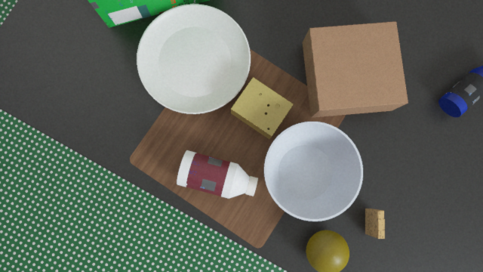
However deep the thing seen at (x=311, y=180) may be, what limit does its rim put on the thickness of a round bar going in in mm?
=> About 144 millimetres
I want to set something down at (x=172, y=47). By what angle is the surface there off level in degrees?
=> About 0°
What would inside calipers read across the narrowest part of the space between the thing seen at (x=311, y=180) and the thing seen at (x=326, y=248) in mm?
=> About 27 millimetres
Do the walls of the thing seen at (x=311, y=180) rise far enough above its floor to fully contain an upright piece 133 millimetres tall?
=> No
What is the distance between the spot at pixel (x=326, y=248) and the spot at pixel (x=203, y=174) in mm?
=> About 217 millimetres
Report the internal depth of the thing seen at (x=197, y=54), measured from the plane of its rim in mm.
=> About 18 millimetres
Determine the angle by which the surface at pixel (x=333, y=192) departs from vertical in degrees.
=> About 31°
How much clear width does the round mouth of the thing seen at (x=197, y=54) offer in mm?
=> About 188 millimetres
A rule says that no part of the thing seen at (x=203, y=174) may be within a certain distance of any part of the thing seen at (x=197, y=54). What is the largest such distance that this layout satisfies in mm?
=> About 62 millimetres
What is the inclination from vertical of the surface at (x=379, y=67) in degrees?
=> About 90°
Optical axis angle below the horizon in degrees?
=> About 83°
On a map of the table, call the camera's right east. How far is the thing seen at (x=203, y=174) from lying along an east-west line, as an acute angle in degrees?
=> About 15°
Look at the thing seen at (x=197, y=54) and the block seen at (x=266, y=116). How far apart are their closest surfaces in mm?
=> About 7 millimetres
